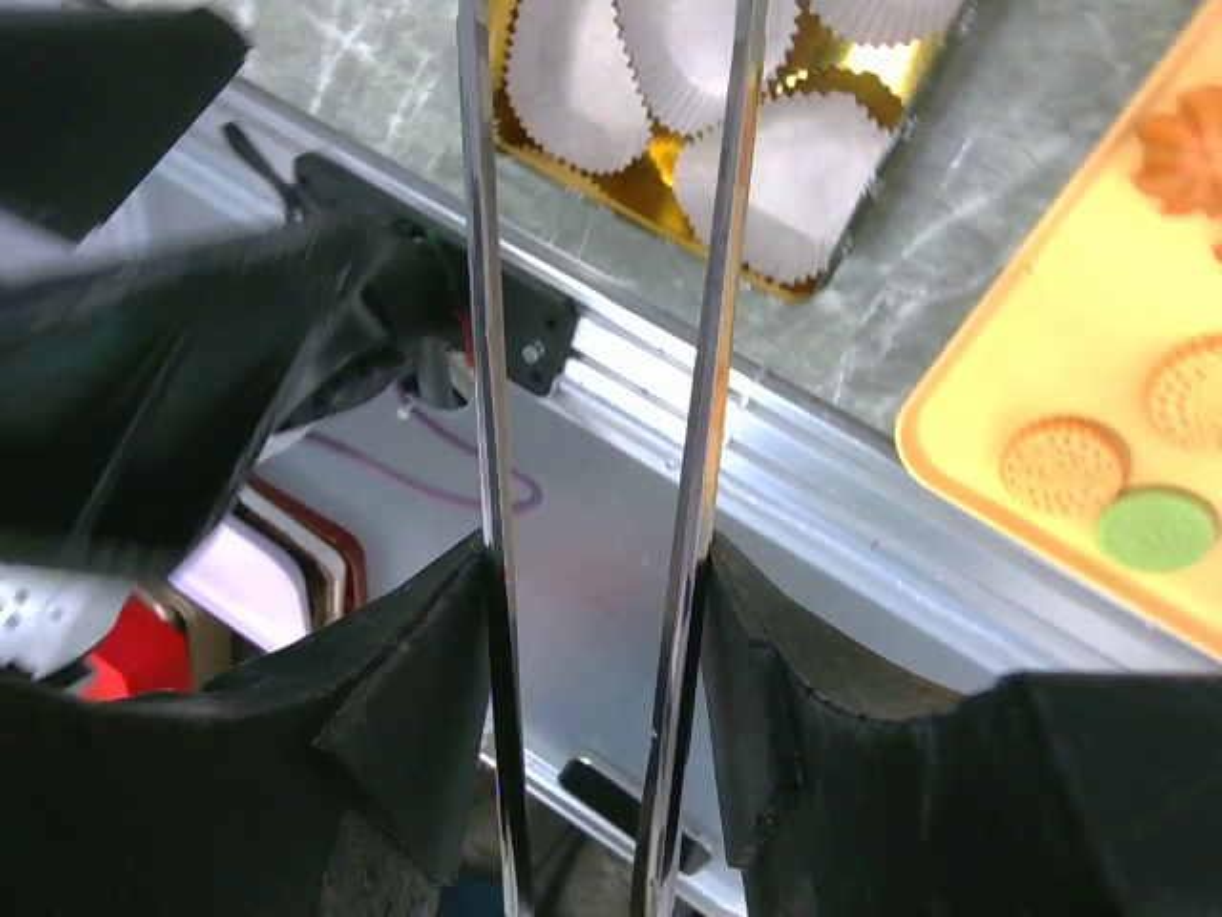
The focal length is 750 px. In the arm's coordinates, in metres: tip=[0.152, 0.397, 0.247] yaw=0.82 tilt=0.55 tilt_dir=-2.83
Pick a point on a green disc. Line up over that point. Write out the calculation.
Green disc: at (1152, 530)
Going straight down, the gripper lands at: (878, 213)
Error right in the picture ≈ 0.142 m
Error up in the picture ≈ -0.115 m
Picture right, in the arm's axes = (cos(yaw), sin(yaw)) = (cos(0.82), sin(0.82)) = (0.682, 0.731)
Picture up, in the arm's axes = (-sin(yaw), cos(yaw)) = (-0.731, 0.682)
Move = error right * picture right + error up * picture up = 0.142 * (0.682, 0.731) + (-0.115) * (-0.731, 0.682) = (0.181, 0.025) m
Goal = tip + move = (0.152, 0.397) + (0.181, 0.025) = (0.333, 0.422) m
Length of the move = sqrt(0.181^2 + 0.025^2) = 0.183 m
Lined up to begin with (within 0.02 m)? 0.183 >= 0.02, so no
